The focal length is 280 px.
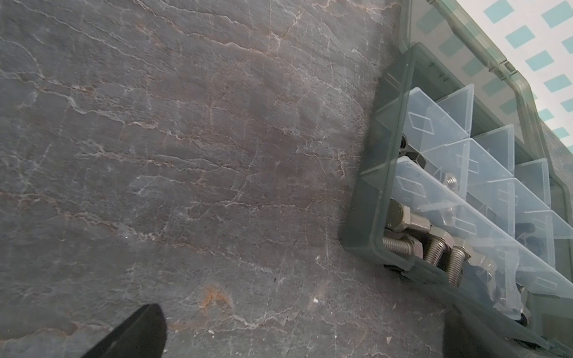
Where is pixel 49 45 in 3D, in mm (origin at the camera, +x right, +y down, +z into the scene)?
(-138, -73, 167)

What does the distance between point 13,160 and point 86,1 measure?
102mm

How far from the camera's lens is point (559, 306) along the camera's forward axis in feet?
1.024

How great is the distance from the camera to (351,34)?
0.291m

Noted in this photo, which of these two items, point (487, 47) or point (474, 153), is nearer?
point (474, 153)

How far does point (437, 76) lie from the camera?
28.1 centimetres

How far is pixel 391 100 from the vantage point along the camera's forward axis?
0.817 feet

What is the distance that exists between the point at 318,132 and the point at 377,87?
3.99 inches

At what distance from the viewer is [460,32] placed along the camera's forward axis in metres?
0.396

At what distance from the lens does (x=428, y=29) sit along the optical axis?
36.1 cm

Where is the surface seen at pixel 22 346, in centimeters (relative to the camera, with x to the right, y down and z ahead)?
(-12.1, 7.2, 14.1)

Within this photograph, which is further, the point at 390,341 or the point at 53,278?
the point at 390,341

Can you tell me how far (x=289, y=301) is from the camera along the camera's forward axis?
20.3 centimetres

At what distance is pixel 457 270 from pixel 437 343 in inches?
2.52

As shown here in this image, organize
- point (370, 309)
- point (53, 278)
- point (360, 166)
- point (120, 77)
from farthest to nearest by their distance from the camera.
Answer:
point (360, 166) > point (370, 309) > point (120, 77) > point (53, 278)

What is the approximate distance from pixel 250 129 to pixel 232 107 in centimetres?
2.1

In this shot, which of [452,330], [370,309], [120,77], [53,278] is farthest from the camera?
[370,309]

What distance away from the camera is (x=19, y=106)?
15.6 centimetres

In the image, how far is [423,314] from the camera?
257 mm

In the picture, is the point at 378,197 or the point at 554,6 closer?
the point at 378,197

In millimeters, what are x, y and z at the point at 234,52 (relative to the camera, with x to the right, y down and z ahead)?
(-41, -95, 222)
